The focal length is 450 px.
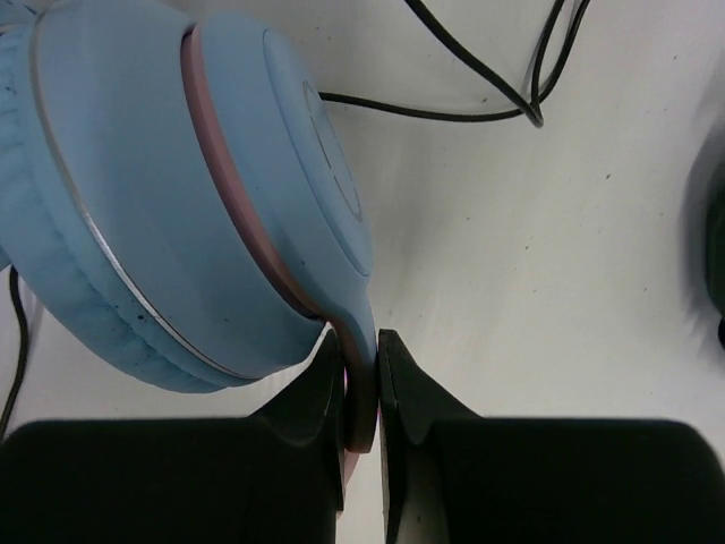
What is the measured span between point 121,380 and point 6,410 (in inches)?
1.68

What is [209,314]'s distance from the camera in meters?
0.09

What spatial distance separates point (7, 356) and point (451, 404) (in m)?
0.17

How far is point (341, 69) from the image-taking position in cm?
15.2

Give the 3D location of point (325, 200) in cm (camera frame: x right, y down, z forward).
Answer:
(-1.0, -1.6, 9.5)

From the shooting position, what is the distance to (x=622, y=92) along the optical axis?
174 mm

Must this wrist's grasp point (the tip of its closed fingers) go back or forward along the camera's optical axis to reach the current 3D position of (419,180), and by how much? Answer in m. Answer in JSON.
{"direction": "forward", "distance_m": 0.021}

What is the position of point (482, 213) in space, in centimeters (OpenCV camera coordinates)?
(4.5, -2.6, 17.9)

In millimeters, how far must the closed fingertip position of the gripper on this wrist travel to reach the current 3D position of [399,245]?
47

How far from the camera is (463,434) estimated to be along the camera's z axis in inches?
1.46

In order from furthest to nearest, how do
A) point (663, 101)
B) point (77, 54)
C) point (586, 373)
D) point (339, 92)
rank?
point (586, 373) > point (663, 101) > point (339, 92) > point (77, 54)

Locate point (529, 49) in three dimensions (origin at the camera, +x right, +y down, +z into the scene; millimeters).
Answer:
(58, -83, 162)

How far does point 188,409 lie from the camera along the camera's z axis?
18.2cm

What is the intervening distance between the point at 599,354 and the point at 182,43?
0.21 meters

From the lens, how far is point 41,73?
73 millimetres

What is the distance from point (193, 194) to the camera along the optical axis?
80 mm

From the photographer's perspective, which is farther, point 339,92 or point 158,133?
point 339,92

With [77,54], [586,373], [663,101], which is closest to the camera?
[77,54]

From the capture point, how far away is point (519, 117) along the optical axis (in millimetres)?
169

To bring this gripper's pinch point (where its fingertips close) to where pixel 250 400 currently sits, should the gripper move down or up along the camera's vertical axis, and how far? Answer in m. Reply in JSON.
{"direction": "down", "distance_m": 0.030}

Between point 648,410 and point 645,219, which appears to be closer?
point 645,219

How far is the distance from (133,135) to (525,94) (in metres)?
0.14

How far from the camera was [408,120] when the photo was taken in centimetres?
16.2

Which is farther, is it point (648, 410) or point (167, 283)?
point (648, 410)

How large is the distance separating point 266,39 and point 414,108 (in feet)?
0.26

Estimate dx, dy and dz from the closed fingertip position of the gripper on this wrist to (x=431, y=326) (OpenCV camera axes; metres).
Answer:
(0.029, 0.000, 0.043)

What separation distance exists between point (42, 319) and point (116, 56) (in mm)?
124
